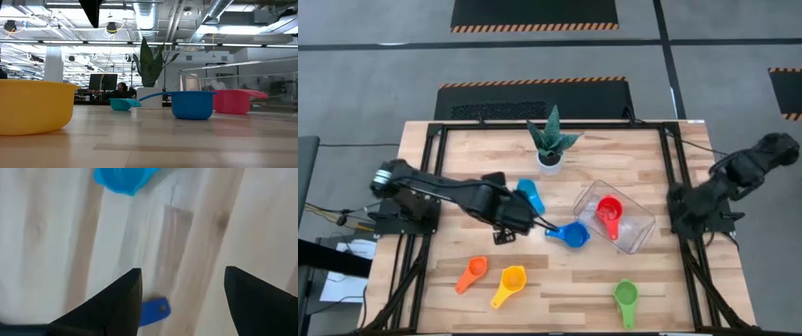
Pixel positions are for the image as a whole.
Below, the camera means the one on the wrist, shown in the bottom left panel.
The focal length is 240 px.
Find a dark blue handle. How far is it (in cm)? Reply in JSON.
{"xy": [154, 310], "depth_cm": 33.1}
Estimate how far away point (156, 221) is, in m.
0.320
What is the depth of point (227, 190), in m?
0.287
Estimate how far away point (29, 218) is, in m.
0.384
